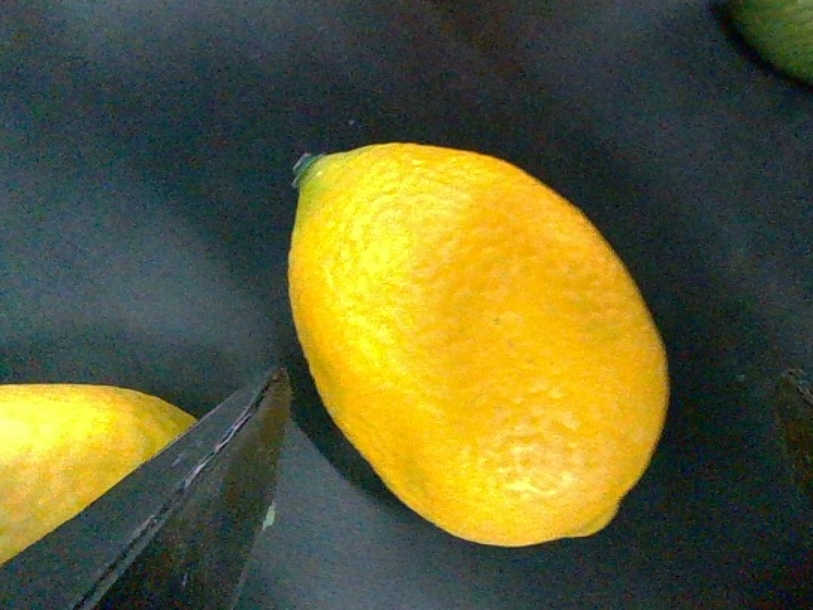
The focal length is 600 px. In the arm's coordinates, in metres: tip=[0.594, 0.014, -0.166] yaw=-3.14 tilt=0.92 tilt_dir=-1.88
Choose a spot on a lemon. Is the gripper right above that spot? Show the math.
Lemon: at (480, 337)
Spot straight below the gripper: (524, 392)
Gap right in the picture ≈ -0.011 m
Gap up in the picture ≈ 0.008 m
Picture right, in the arm's axes = (cos(yaw), sin(yaw)) = (cos(-3.14), sin(-3.14)) = (-1.000, -0.002)
Picture up, in the arm's axes = (-sin(yaw), cos(yaw)) = (0.002, -1.000)
Move = gap right × picture right + gap up × picture up = -0.011 × (-1.000, -0.002) + 0.008 × (0.002, -1.000) = (0.011, -0.008) m
Target = tip + move = (0.594, 0.014) + (0.011, -0.008) = (0.605, 0.006) m
Length of the move = √(0.011² + (-0.008)²) = 0.014 m
Lined up (within 0.02 m)? 0.014 < 0.02, so yes
